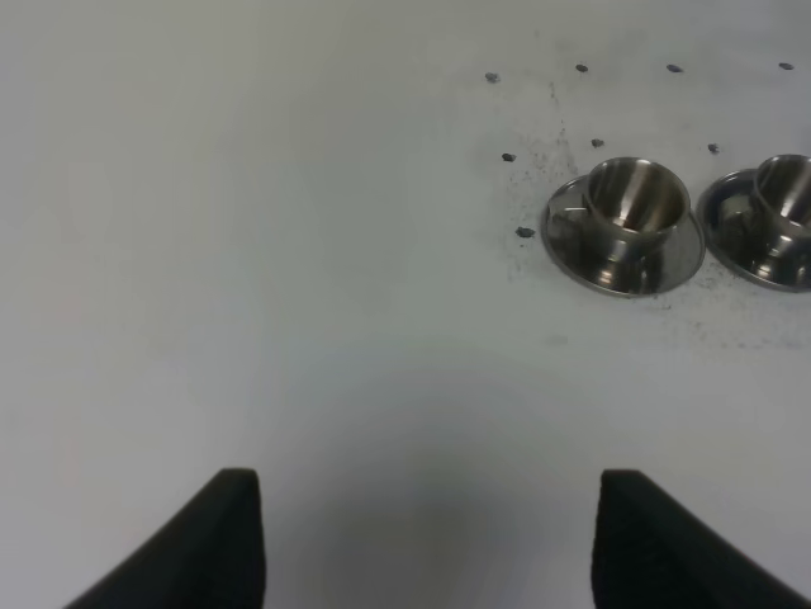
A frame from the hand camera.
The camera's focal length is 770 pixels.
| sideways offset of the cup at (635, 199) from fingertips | right 129 millimeters |
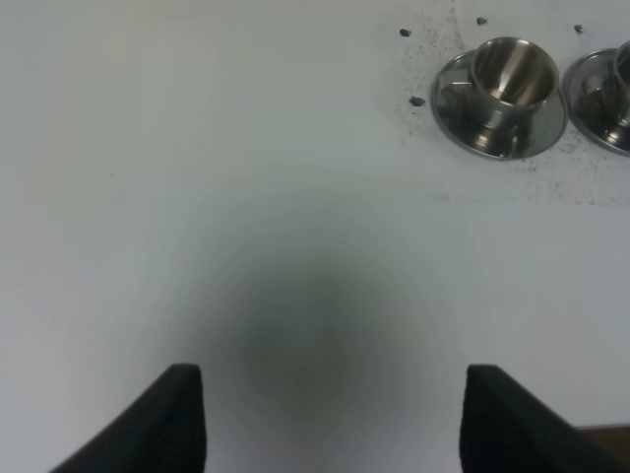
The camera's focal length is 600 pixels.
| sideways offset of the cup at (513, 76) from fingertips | right 130 millimeters |
